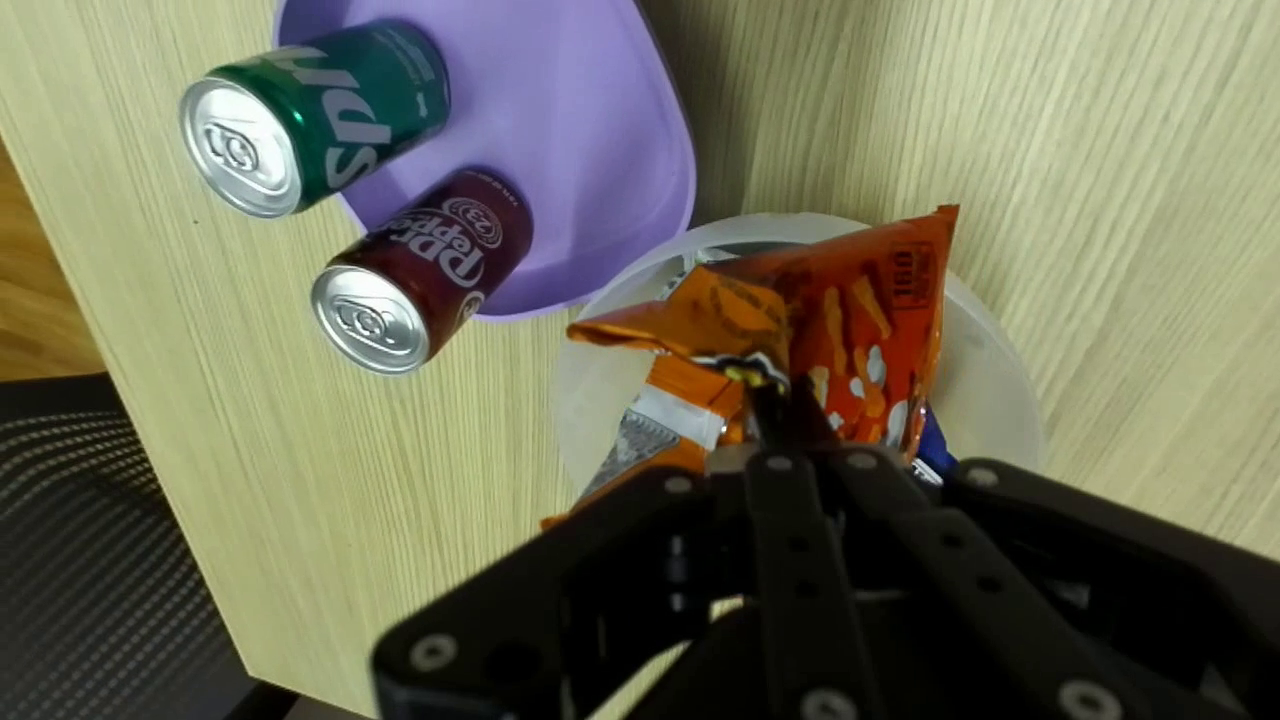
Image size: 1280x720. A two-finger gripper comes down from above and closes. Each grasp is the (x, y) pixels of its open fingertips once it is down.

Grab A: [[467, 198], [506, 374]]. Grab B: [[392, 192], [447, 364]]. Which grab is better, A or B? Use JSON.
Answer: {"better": "B", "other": "slips"}

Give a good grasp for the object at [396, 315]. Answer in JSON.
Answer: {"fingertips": [[345, 217], [472, 349]]}

